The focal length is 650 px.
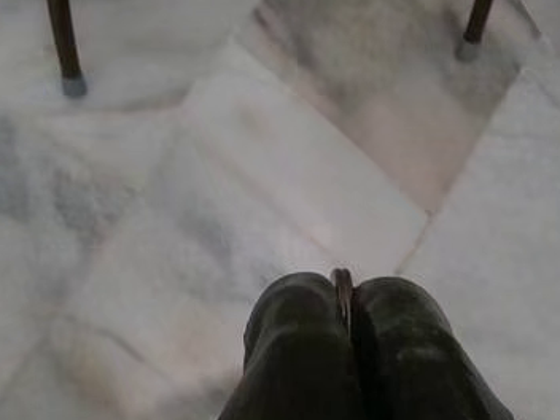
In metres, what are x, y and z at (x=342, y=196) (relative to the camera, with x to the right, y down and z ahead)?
(0.072, -0.014, 0.739)

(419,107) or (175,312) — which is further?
(419,107)

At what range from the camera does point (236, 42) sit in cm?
78.9

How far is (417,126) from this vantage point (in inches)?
30.50

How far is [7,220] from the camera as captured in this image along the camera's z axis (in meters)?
0.69

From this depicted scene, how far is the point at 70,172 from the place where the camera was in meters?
0.72

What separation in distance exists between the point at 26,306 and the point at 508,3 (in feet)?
2.27

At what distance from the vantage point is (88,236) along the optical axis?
27.38 inches

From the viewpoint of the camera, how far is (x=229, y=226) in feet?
2.34

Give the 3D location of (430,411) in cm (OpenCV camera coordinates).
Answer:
(1.5, 2.0, 6.0)

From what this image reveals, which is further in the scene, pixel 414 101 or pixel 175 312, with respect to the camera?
pixel 414 101

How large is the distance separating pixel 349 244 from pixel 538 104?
309 millimetres

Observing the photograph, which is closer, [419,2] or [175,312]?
[175,312]

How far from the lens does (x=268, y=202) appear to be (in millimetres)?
728

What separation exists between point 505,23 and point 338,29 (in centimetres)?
22.0

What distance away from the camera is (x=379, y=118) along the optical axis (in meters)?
0.77

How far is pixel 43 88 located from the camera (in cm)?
74.6

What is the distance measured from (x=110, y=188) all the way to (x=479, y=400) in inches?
27.02

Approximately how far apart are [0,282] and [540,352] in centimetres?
59.3

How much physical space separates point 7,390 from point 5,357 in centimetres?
3.4

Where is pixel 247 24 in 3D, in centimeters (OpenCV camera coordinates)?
(-3.9, -22.1, 79.7)
